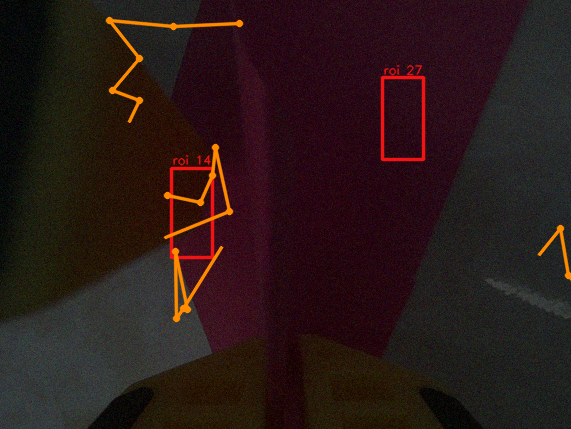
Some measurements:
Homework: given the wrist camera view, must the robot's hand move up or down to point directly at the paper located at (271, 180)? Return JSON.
{"answer": "up"}
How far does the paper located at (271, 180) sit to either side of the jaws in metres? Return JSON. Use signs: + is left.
{"left_m": 0.005}
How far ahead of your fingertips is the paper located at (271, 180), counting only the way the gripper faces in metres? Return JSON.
{"answer_m": 0.032}
